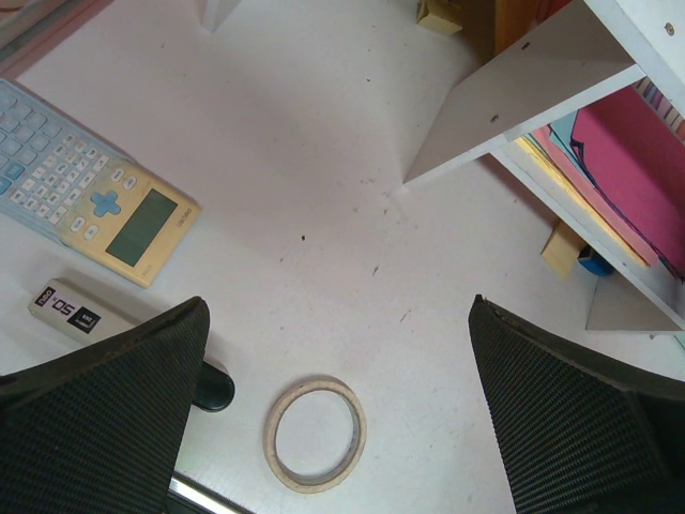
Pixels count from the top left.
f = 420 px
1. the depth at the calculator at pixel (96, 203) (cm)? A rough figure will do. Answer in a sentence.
From the lens, the calculator at pixel (96, 203) is about 31 cm away.
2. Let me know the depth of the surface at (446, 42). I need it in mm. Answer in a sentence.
The z-distance from the camera to the surface at (446, 42) is 517 mm.
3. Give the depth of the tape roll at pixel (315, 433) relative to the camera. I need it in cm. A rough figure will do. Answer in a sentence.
From the viewpoint of this photo, the tape roll at pixel (315, 433) is 37 cm away.
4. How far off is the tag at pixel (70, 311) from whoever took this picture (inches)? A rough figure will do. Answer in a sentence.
From the lens, the tag at pixel (70, 311) is about 11 in away.
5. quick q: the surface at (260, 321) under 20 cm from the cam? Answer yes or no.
No
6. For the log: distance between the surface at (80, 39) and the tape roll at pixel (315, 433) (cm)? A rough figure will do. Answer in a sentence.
The direct distance between the surface at (80, 39) and the tape roll at pixel (315, 433) works out to 38 cm.
